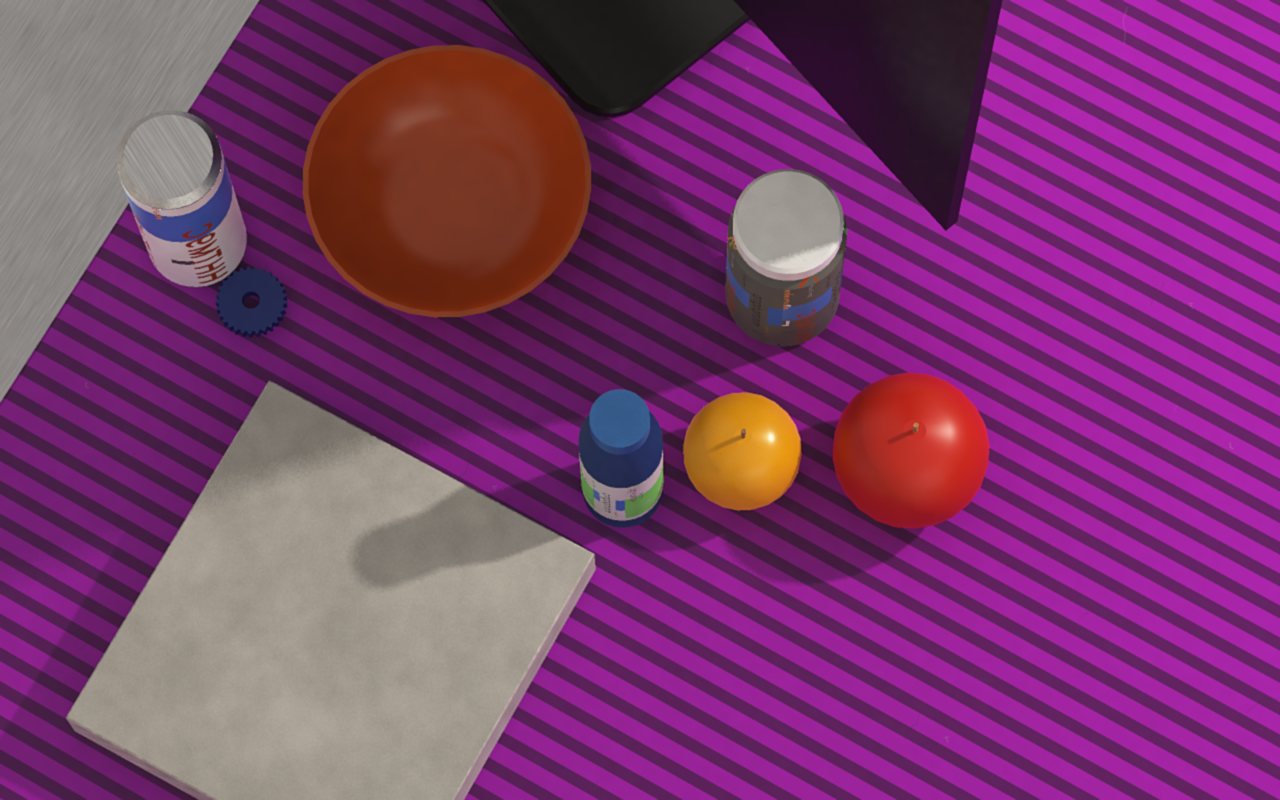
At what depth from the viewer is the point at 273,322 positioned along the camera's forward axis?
2.164 meters

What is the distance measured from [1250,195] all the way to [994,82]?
0.150 m

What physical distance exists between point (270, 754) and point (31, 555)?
17.6cm

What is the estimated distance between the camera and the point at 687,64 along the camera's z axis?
2.202m

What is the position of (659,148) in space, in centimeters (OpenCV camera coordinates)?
(1.0, -13.5, 219.7)

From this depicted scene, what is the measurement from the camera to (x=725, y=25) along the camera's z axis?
220.7 centimetres

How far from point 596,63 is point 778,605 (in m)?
0.313

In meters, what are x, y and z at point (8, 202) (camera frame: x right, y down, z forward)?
(-0.469, -0.147, 3.034)

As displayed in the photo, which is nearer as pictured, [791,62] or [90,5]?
[791,62]

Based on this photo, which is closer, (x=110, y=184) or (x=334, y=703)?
(x=334, y=703)

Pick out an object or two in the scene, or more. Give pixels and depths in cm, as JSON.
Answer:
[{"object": "gear", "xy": [247, 288], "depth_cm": 216.9}, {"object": "jar", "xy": [785, 257], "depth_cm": 205.0}]

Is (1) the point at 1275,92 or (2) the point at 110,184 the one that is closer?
(1) the point at 1275,92

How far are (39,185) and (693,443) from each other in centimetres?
106.4

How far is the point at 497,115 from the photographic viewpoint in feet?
7.181

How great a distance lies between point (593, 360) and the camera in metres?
2.164

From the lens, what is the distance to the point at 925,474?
207.2 cm

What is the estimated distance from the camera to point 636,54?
86.70 inches

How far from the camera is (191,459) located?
2150 mm
